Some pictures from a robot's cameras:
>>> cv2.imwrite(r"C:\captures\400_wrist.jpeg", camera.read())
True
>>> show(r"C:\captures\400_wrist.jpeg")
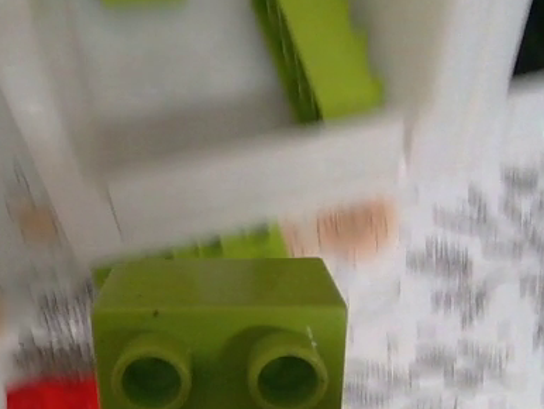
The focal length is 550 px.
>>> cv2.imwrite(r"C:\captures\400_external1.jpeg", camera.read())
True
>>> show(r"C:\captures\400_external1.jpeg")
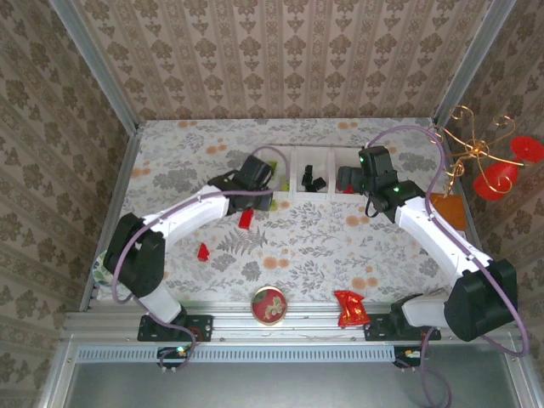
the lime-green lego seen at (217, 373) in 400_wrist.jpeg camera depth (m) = 0.071
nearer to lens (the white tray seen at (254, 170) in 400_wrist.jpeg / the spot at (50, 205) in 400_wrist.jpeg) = white tray seen at (254, 170) in 400_wrist.jpeg
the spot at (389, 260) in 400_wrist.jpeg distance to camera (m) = 0.208
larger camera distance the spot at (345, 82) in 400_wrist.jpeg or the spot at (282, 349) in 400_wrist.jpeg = spot at (345, 82) in 400_wrist.jpeg
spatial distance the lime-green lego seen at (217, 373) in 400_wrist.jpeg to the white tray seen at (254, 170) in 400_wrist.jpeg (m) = 0.099
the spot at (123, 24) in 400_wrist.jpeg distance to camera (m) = 0.207
